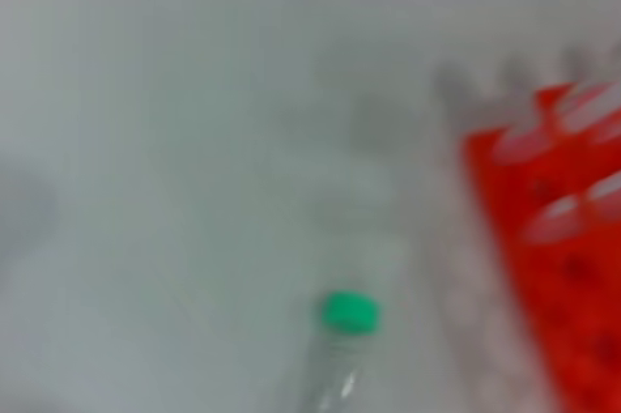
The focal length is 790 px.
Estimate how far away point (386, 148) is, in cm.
34.9
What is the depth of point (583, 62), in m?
0.401
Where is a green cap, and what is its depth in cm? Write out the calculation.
Pixel: (348, 311)
Edge pixels: (320, 313), (378, 313)
Span in pixels = 378 − 320 = 58 px
True span ≈ 2.4 cm
Depth = focal length × true span ÷ span in pixels = 790 × 2.4 ÷ 58 = 32.7 cm
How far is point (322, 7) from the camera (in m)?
0.358
